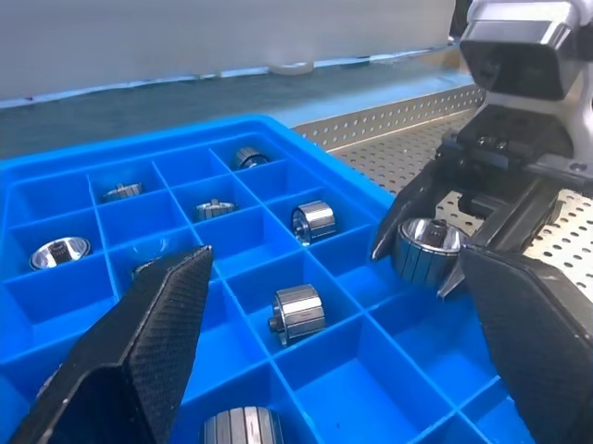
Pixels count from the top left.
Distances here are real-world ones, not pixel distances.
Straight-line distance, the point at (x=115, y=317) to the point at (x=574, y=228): thirty-five centimetres.
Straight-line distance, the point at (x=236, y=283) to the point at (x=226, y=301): one centimetre.
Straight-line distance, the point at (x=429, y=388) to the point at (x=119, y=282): eighteen centimetres.
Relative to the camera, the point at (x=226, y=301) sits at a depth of twenty centimetres.
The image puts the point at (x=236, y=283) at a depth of twenty-one centimetres.
